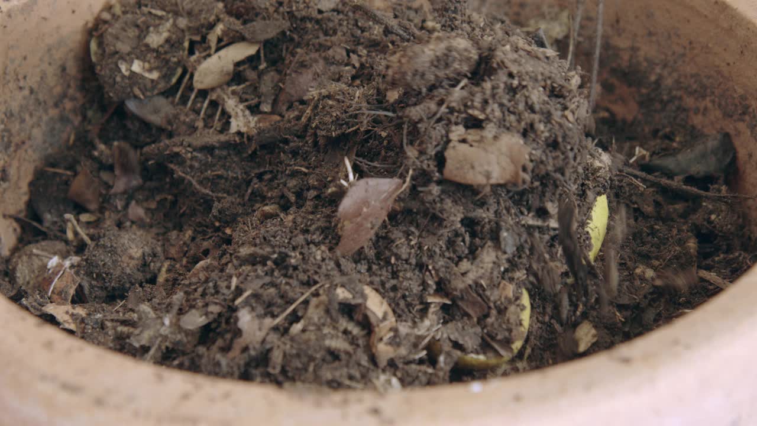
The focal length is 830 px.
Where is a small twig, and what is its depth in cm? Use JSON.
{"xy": [194, 183], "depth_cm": 34.3}
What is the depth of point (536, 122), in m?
0.272
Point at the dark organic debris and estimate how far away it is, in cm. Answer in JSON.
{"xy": [697, 158], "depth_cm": 34.3}
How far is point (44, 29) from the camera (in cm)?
35.1
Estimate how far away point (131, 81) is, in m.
0.357
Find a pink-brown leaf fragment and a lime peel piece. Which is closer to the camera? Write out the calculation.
Pink-brown leaf fragment: pixel (485, 158), depth ≈ 26.9 cm
Lime peel piece: pixel (598, 225), depth ≈ 30.5 cm
Compare the depths: 26.9 < 30.5
Closer to the camera: pink-brown leaf fragment
